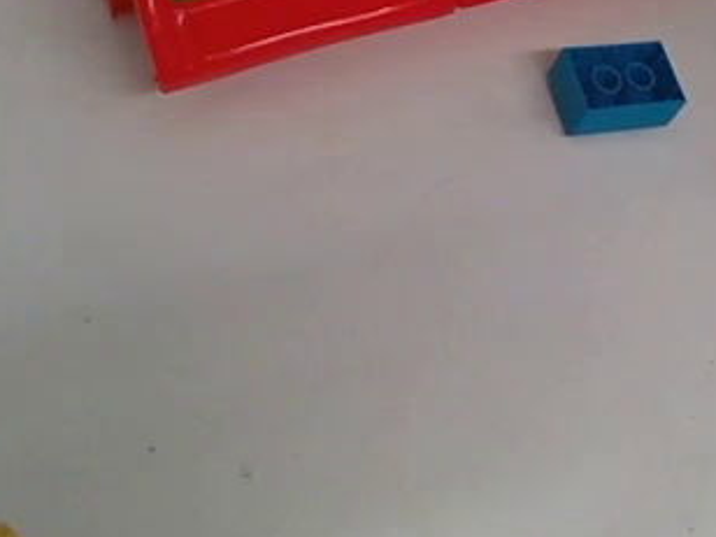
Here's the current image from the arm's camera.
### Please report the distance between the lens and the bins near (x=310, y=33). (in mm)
329mm

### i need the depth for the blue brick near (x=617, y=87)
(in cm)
35.5cm

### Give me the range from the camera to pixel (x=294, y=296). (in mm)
322mm

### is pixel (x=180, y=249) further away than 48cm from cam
Nope

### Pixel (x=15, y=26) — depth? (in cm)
34.6cm

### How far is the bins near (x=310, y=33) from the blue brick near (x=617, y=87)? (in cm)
12.4cm

